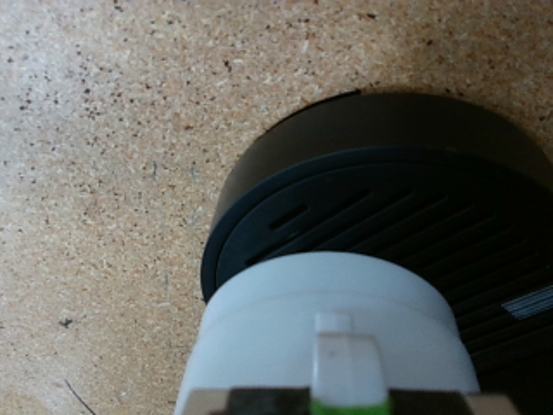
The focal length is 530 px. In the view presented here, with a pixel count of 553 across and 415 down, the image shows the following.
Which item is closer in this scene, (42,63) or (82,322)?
(42,63)

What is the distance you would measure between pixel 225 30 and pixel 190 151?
44mm

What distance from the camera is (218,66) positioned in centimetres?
15.3

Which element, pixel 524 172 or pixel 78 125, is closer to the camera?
pixel 524 172

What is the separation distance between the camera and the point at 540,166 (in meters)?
0.142

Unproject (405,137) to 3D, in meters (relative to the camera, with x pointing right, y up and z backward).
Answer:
(0.030, 0.017, -0.133)

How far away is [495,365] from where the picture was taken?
182mm

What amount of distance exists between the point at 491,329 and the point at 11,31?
17.2cm

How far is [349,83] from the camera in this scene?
153 mm

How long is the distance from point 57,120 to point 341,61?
0.304 ft

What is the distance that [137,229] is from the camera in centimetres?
20.0

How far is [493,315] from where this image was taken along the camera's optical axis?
0.167 m

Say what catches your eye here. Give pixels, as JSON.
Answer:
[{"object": "cup", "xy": [327, 320]}]

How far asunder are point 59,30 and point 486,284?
0.473ft

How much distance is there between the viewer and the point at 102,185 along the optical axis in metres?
0.188

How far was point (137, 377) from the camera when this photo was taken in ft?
0.886

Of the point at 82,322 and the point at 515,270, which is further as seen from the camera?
the point at 82,322

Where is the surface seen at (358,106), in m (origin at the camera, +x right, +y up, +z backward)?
(0.021, 0.028, -0.148)
